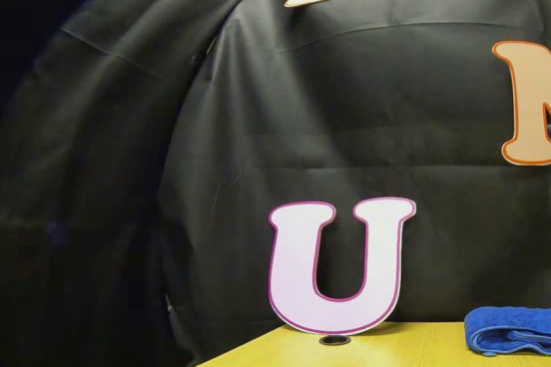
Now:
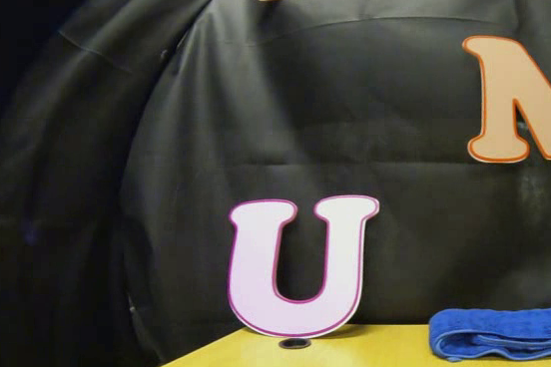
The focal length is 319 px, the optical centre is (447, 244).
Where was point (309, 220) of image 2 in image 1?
[348, 222]
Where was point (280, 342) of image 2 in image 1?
[321, 339]
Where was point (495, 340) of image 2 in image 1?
[529, 336]
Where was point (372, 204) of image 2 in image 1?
[410, 206]
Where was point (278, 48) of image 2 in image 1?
[310, 54]
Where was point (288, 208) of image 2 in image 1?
[328, 210]
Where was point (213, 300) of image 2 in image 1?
[253, 299]
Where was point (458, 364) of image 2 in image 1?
[493, 359]
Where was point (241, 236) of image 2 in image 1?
[280, 237]
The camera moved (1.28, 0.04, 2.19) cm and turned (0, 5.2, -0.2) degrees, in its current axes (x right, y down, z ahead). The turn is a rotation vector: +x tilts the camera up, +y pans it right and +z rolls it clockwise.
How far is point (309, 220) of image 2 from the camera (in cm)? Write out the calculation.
In image 1: (348, 222)
Lens distortion: too large to triangulate
Depth ~ 60.3 cm
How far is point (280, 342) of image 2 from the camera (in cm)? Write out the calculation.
In image 1: (321, 339)
Lens distortion: too large to triangulate
Depth ~ 47.1 cm
